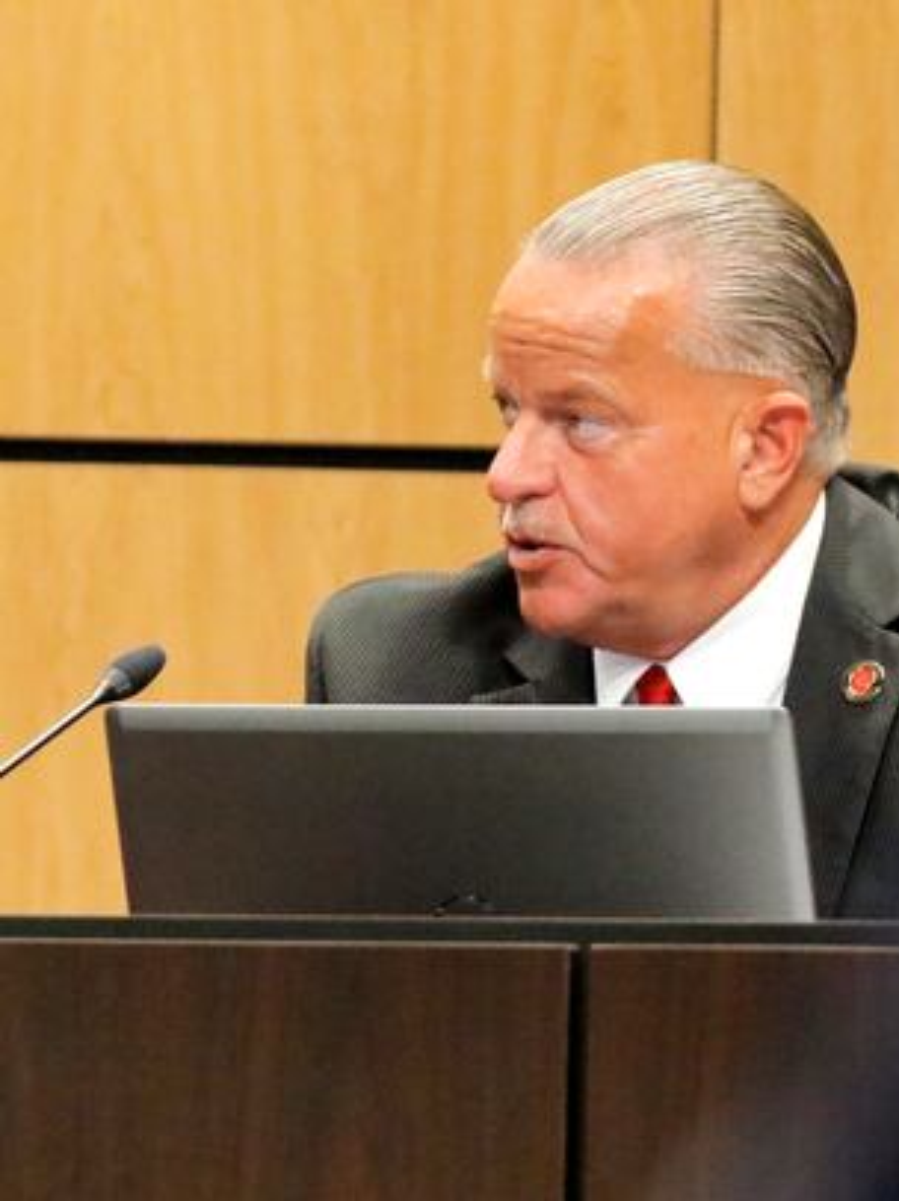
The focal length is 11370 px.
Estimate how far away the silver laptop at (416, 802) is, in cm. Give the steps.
Opposite edges: (114, 806), (803, 815)
Actual size ≈ 33.5 cm
Apparent size = √((803 − 114)² + (815 − 806)²) = 689 px
Depth = focal length × actual size / apparent size = 11370 × 33.5 / 689 = 552.8 cm
